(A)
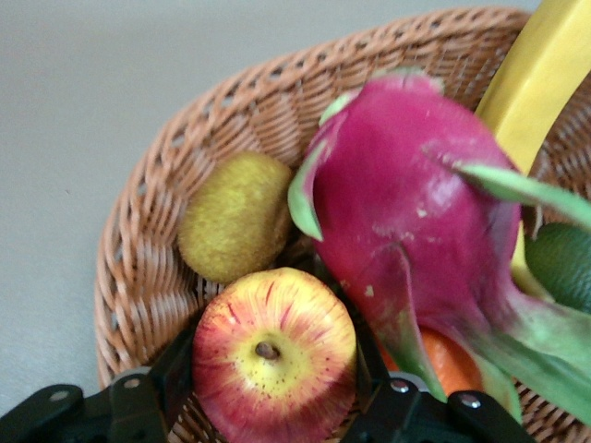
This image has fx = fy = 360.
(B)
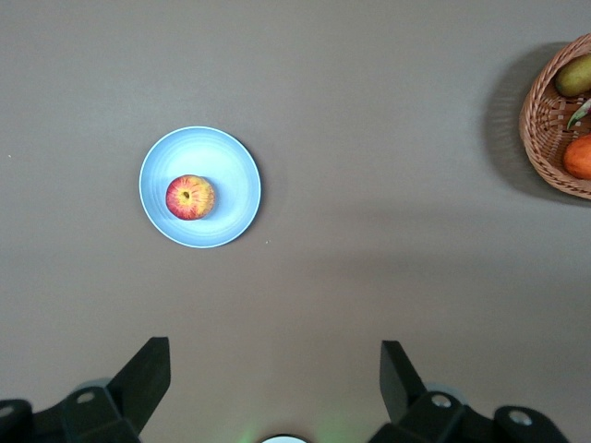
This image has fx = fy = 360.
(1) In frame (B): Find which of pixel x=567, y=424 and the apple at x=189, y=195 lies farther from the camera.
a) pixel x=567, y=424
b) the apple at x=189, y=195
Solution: a
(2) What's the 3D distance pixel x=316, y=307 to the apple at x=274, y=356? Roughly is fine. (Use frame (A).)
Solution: 25mm.
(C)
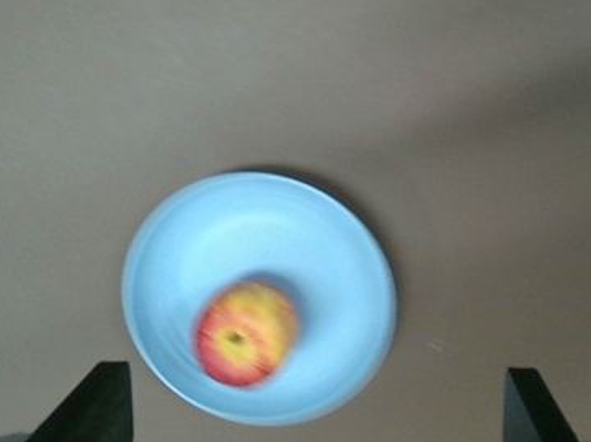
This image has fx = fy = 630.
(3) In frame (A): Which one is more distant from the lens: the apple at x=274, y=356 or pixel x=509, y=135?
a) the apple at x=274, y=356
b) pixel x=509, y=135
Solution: b
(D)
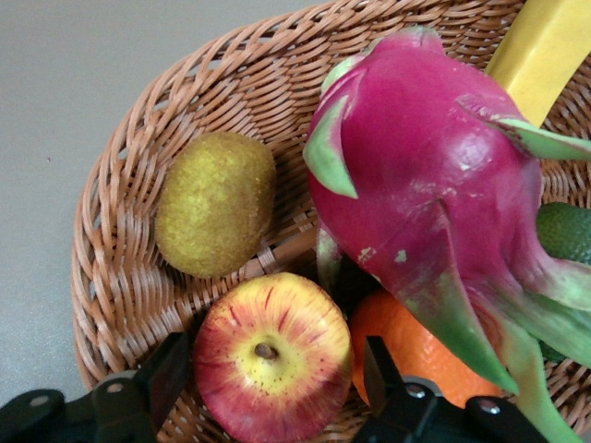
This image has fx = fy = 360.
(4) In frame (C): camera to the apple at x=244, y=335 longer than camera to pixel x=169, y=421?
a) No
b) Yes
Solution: a
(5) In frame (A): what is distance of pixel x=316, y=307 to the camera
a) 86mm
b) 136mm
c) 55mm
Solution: b
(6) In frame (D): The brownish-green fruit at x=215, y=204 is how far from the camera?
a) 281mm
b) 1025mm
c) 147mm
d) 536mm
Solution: c
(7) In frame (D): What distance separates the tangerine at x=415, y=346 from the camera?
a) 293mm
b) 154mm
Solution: b
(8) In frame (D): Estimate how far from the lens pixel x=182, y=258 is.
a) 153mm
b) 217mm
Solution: a
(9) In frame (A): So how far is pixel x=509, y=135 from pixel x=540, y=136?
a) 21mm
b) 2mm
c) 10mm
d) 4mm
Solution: a
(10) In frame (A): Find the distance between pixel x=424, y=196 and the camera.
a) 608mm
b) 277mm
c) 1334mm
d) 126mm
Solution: d
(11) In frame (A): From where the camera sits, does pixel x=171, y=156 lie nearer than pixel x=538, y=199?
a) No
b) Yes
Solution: a
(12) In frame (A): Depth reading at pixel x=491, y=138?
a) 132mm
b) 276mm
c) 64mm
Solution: a
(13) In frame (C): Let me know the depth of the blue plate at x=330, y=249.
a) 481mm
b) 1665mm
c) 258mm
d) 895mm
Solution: a
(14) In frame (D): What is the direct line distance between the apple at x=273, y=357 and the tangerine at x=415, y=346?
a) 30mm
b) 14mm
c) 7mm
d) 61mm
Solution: d
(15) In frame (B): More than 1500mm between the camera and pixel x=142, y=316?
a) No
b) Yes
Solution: a
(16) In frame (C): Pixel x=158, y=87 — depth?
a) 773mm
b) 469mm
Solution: b
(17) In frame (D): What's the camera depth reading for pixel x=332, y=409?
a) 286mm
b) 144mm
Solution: b
